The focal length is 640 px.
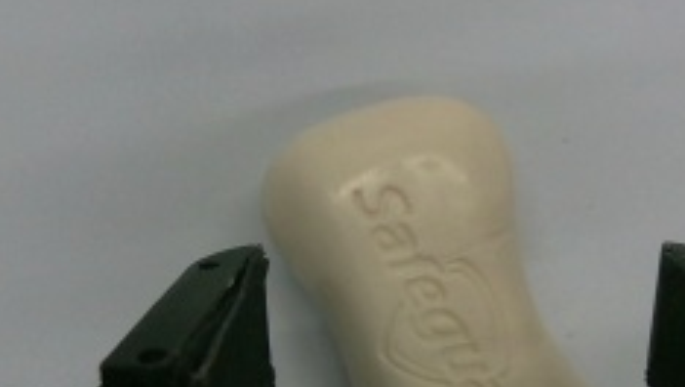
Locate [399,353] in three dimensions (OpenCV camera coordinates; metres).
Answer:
(0.011, 0.032, 0.123)

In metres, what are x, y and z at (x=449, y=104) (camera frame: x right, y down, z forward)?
(0.024, -0.019, 0.138)

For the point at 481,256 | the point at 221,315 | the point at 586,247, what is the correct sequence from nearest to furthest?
1. the point at 221,315
2. the point at 481,256
3. the point at 586,247

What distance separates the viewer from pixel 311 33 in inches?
6.10

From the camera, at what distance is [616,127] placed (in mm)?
153

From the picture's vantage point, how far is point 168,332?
0.245 feet

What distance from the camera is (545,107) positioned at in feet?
0.504

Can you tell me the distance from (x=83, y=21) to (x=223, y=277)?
0.092 metres

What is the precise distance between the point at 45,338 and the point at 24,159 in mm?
40

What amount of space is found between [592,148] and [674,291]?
7.1 cm

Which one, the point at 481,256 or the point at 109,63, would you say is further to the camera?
the point at 109,63

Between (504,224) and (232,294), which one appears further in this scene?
(504,224)

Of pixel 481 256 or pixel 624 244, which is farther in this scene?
pixel 624 244

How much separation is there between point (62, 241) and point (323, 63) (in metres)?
0.072

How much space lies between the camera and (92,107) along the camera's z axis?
151 mm

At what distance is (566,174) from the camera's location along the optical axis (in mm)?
151

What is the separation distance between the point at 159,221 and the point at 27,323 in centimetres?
3.6

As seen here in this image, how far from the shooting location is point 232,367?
82 millimetres

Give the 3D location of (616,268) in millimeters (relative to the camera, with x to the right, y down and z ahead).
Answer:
(67, 18, 148)

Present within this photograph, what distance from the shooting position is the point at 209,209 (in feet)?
0.494

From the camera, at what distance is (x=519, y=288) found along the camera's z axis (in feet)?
0.427

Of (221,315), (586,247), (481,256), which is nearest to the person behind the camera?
(221,315)
